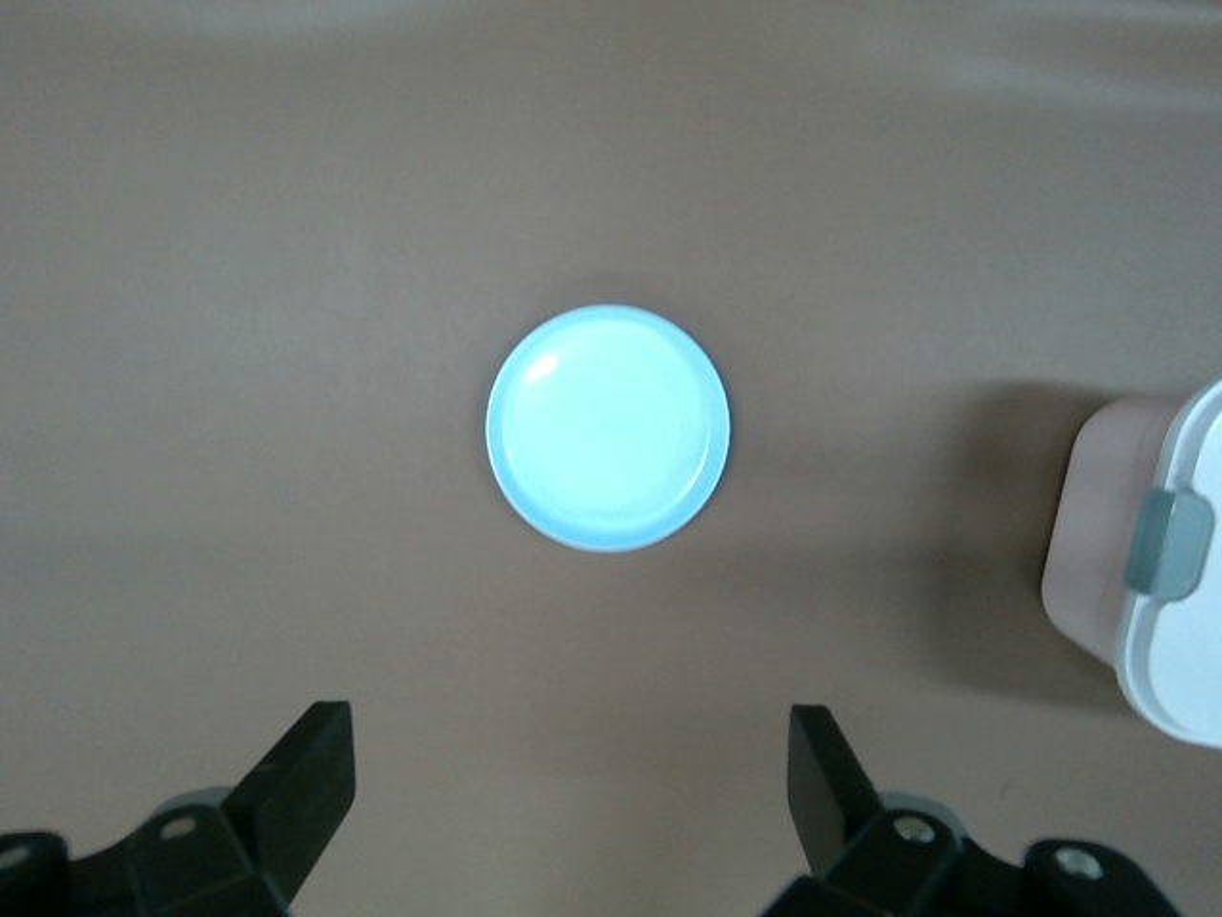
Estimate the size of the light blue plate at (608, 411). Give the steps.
True size: about 18.8 cm
Edge pixels: (607, 306), (607, 551)
Size in the image = 551 - 306 = 245 px
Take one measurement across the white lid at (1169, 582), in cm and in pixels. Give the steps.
True size: about 18.8 cm
Edge pixels: (1169, 430), (1169, 732)
Size in the image = 732 - 430 = 302 px
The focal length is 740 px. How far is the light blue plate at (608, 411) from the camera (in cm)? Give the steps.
Depth = focal length * true size / size in the image = 740 * 18.8 / 245 = 56.8 cm
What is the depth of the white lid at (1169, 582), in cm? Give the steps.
Depth = focal length * true size / size in the image = 740 * 18.8 / 302 = 46.1 cm
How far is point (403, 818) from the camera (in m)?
0.619
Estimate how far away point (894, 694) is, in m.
0.608
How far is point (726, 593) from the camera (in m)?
0.598
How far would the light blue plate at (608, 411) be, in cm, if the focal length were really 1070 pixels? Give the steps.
Depth = focal length * true size / size in the image = 1070 * 18.8 / 245 = 82.1 cm
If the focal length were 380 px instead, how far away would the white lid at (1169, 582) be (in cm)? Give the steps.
Depth = focal length * true size / size in the image = 380 * 18.8 / 302 = 23.7 cm
